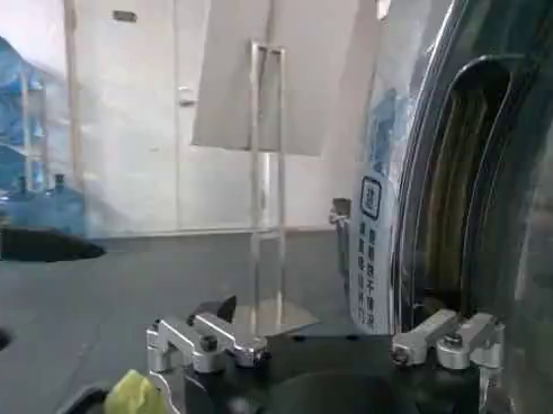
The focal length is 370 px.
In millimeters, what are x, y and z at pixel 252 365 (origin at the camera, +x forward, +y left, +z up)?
(136, 8, -58)

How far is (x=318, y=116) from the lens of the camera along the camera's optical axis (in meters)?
1.409

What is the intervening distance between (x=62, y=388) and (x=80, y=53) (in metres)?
2.589

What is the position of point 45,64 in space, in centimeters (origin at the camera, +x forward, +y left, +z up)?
(276.4, 163.2, 100.7)

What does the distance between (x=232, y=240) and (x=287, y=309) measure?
1.614m

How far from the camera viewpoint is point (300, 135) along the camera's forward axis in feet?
4.650

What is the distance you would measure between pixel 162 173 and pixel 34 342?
6.395 ft

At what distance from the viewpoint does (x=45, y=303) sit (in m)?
1.745

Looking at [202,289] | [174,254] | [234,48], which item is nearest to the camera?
[234,48]

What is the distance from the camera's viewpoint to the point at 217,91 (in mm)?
1287

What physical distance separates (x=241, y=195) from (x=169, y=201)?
1.985ft

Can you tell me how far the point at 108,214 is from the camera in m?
3.120

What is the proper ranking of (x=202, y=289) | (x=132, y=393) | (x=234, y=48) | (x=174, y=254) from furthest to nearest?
(x=174, y=254), (x=202, y=289), (x=234, y=48), (x=132, y=393)

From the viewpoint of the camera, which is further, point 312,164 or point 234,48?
point 312,164

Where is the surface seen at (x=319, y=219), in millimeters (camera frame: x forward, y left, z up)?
(3215, -375, -113)

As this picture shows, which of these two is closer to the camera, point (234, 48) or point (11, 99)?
point (234, 48)

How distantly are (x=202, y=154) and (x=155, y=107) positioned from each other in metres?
0.512

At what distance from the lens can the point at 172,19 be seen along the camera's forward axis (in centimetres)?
299.4

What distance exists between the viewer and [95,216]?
309.8 centimetres

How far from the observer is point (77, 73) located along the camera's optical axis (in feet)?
9.543

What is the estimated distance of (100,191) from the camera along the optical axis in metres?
3.086

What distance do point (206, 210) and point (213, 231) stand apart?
18.7cm

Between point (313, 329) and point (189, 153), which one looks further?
point (189, 153)
